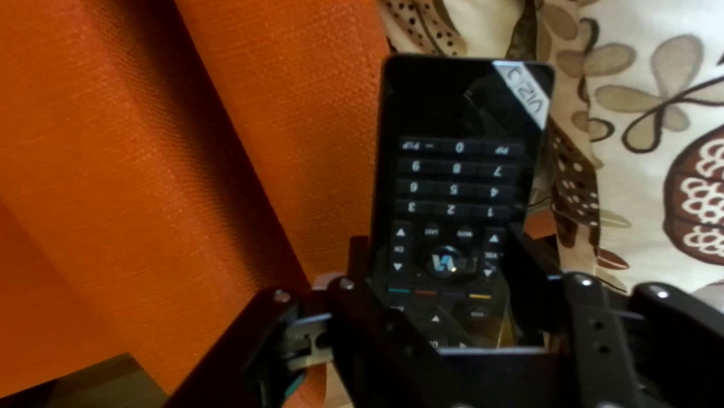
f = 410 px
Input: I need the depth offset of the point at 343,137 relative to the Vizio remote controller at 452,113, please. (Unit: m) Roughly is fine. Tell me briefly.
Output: Looks like 0.06 m.
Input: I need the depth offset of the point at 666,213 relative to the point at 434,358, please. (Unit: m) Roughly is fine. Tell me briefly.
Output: Looks like 0.14 m.
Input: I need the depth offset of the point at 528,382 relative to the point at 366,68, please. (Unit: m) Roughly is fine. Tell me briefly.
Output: Looks like -0.10 m.
